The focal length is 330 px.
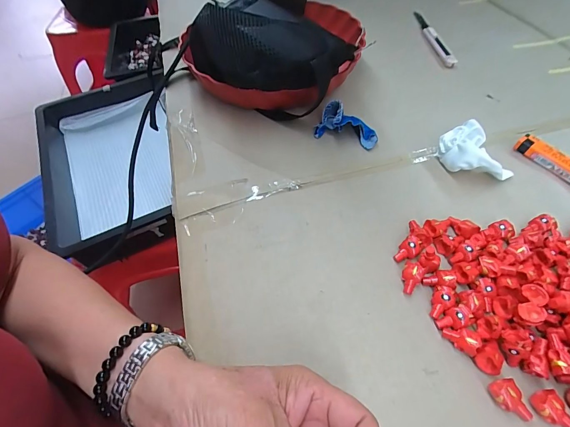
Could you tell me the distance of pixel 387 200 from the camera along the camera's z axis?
32.3cm

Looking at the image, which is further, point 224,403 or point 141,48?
point 141,48

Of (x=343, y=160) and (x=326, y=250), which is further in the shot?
(x=343, y=160)

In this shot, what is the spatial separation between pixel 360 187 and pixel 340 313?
133mm

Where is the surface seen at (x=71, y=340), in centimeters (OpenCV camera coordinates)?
(-15.1, 9.0, 23.6)

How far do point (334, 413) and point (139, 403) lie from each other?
0.386 feet

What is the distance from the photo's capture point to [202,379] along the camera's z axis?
0.618 feet

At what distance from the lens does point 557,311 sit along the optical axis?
0.24m

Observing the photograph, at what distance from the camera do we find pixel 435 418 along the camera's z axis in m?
0.22

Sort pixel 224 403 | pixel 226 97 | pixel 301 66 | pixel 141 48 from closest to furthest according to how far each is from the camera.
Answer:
pixel 224 403 < pixel 301 66 < pixel 226 97 < pixel 141 48

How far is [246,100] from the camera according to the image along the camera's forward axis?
40.2cm

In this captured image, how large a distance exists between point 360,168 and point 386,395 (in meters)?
0.21

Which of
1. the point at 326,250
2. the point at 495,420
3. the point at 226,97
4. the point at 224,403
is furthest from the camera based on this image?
the point at 226,97

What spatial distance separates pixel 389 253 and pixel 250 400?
170 mm

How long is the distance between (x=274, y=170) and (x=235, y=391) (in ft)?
0.75

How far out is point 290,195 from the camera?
33.9 centimetres

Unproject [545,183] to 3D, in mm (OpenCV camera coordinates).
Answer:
(261, -30, 336)

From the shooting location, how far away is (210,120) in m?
0.42

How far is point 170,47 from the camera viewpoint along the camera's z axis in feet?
1.76

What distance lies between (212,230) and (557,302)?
28.2 cm

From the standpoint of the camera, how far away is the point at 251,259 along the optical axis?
0.30 metres

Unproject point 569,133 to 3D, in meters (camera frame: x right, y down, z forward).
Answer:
(0.322, -0.090, 0.378)

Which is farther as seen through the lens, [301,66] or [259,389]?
[301,66]
